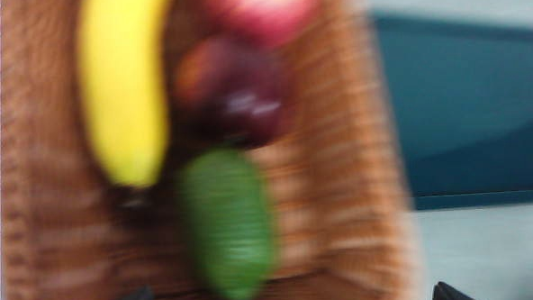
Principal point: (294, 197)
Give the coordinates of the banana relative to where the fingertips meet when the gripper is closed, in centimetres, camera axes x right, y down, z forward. [-9.4, -12.9, 9.9]
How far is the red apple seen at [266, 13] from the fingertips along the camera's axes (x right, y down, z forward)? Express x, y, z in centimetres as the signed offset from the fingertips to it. [-1.7, -13.4, 10.9]
